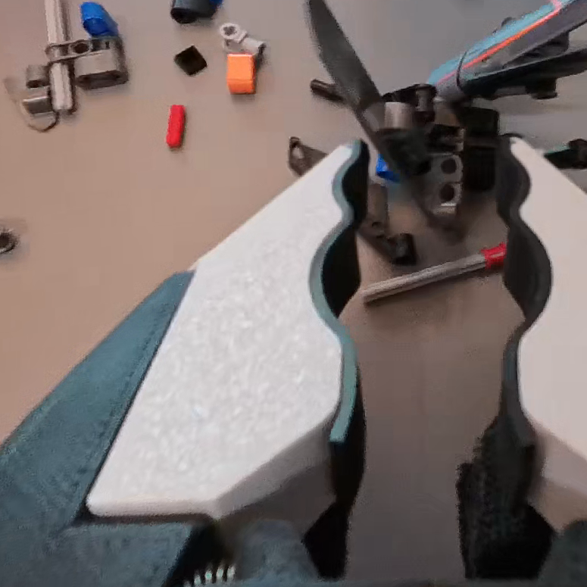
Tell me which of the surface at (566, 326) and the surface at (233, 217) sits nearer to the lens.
the surface at (566, 326)
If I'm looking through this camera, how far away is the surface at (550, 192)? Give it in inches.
approx. 4.0 inches
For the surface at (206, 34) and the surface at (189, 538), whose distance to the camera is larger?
the surface at (206, 34)
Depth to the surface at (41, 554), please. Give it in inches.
approx. 2.7 inches
